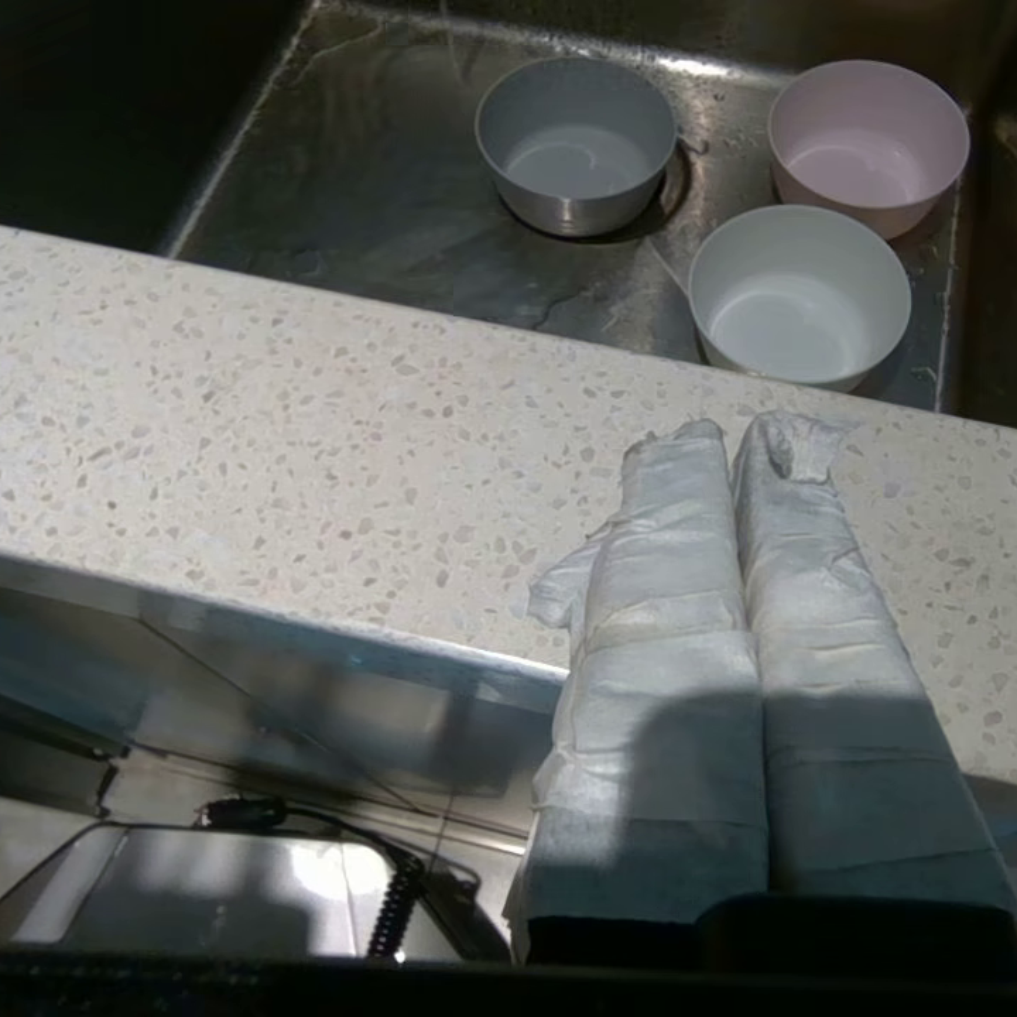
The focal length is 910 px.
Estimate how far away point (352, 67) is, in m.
0.660
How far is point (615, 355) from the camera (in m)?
0.262
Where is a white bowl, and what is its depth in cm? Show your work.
Position in the image: (800, 294)
Edges: (688, 271), (911, 316)
Span in pixels = √((911 - 688)² + (316 - 271)²) = 227 px
Physical span ≈ 12.9 cm
Distance from the camera = focal length · physical span / span in pixels = 910 · 12.9 / 227 = 51.7 cm
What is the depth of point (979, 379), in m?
0.481
